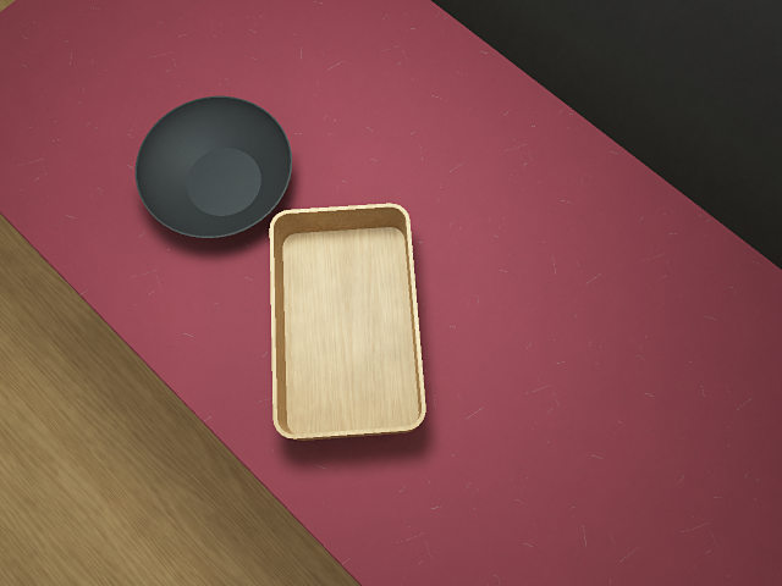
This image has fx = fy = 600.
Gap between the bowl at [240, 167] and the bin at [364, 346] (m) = 0.013
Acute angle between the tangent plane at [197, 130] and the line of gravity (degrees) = 49
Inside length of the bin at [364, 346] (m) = 0.236
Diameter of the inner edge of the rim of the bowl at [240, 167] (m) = 0.175
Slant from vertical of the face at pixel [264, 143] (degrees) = 50
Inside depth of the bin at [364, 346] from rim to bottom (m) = 0.060
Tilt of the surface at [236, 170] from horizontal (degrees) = 0
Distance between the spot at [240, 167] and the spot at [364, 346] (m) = 0.269
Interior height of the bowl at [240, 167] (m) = 0.044
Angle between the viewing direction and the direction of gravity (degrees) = 15
